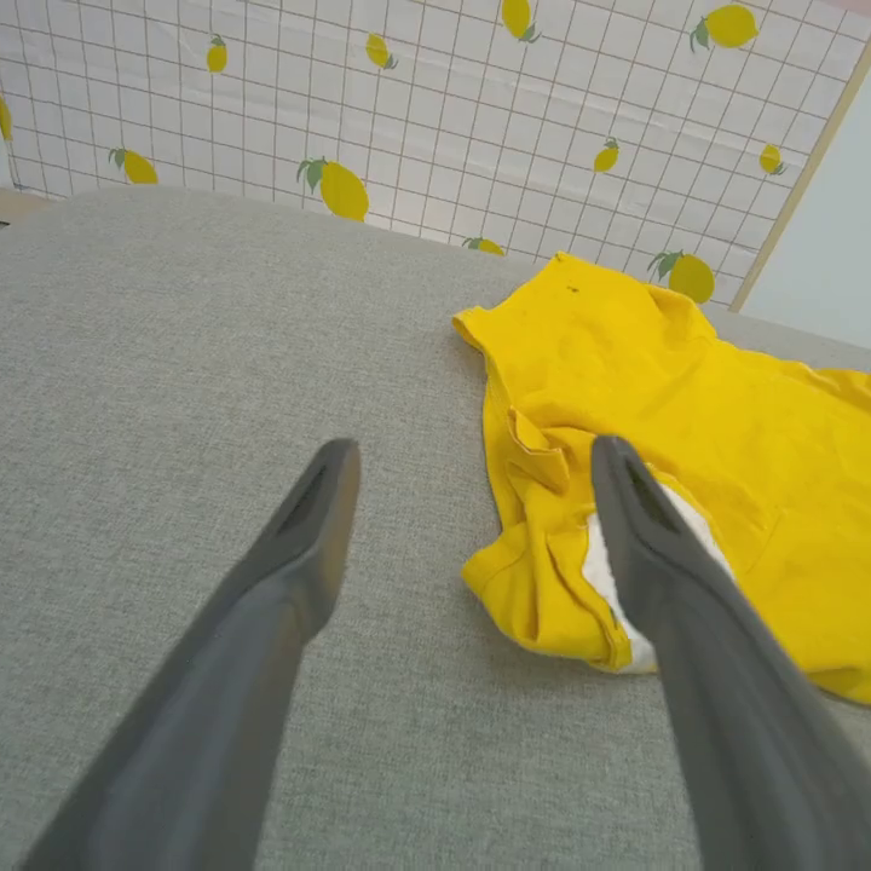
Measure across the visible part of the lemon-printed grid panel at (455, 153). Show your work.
Physical span ≈ 125.9 cm
Edge pixels: (9, 153), (814, 153)
Span in pixels = 814 − 9 = 805 px
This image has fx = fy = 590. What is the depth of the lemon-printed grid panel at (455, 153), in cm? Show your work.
Depth = focal length × physical span / span in pixels = 590 × 125.9 / 805 = 92.3 cm
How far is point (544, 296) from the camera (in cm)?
37.4
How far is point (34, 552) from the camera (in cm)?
19.7
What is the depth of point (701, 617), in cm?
7.3
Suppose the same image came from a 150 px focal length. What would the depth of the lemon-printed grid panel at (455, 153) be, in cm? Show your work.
Depth = focal length × physical span / span in pixels = 150 × 125.9 / 805 = 23.5 cm
